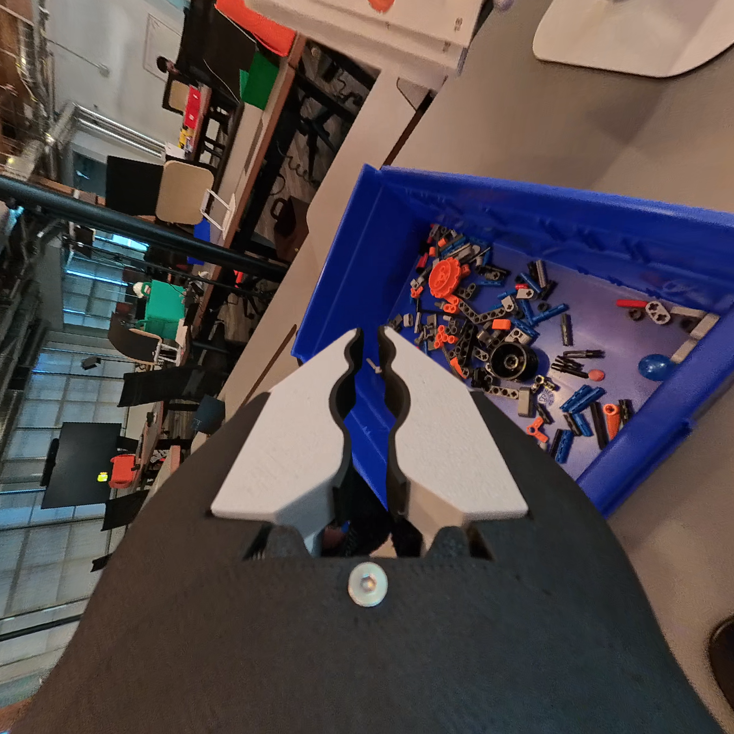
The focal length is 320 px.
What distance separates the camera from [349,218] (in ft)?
1.040

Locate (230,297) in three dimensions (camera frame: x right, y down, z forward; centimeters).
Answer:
(-159.6, -81.9, 372.9)

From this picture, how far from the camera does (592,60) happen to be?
24.1 centimetres

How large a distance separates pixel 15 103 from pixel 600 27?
792.4 centimetres

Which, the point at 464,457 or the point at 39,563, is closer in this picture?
the point at 464,457

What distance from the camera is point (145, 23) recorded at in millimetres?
4783

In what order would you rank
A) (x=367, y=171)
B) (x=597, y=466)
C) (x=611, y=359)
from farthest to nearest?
(x=367, y=171) → (x=611, y=359) → (x=597, y=466)

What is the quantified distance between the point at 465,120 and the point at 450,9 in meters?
0.240

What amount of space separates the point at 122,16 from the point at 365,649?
7.838 metres

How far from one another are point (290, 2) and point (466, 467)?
0.759 feet

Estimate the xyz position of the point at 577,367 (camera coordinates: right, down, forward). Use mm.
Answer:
(148, 0, 222)

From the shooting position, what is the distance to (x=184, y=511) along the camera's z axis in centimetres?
6.4

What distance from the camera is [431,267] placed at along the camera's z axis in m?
0.344

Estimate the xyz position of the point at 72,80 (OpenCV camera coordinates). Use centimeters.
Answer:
(-458.6, -446.7, 495.7)

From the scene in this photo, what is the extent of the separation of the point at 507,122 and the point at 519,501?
1.194 ft

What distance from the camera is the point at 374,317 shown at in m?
0.389

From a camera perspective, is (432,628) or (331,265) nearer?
(432,628)

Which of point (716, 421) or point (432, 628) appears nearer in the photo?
point (432, 628)

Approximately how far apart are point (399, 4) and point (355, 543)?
297 millimetres

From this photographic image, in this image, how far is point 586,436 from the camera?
21.4cm

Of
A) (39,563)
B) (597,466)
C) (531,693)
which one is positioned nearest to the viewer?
(531,693)

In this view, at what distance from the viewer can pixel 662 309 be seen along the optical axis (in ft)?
0.615

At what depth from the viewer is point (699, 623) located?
167 millimetres
